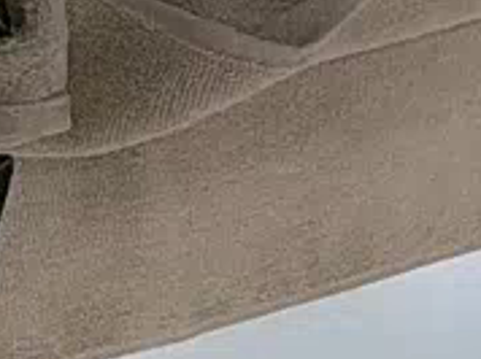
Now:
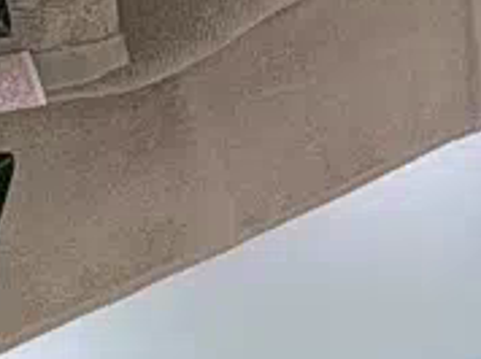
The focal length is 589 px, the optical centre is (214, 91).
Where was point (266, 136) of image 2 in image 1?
[241, 221]
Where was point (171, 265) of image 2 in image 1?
[110, 350]
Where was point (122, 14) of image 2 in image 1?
[73, 70]
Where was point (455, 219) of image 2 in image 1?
[465, 339]
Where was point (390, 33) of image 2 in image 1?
[411, 120]
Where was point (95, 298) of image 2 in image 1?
out of view
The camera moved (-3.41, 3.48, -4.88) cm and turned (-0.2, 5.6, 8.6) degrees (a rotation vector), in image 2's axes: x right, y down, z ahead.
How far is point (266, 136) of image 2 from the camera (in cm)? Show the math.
In image 1: (241, 221)
Lens distortion: small
Without the rotation = (241, 221) rotated by (0.2, -5.6, -8.6) degrees = (203, 218)
Disparity in y = 218 - 136 = 82 px
Pixels from centre = 218 - 91 = 127 px
Depth = (focal length × move down - pixels from centre × move ahead) / disparity = (589 × 3.48 - 127 × (-4.88)) / 82 = (2049.72 - (-619.76)) / 82 = 2669.48 / 82 = 32.6 cm
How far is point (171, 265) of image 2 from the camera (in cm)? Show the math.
In image 1: (110, 350)
Lens distortion: small
Without the rotation = (110, 350) rotated by (0.2, -5.6, -8.6) degrees = (91, 370)
Disparity in y = 370 - 265 = 105 px
Pixels from centre = 370 - 91 = 279 px
Depth = (focal length × move down - pixels from centre × move ahead) / disparity = (589 × 3.48 - 279 × (-4.88)) / 105 = (2049.72 - (-1361.52)) / 105 = 3411.24 / 105 = 32.5 cm
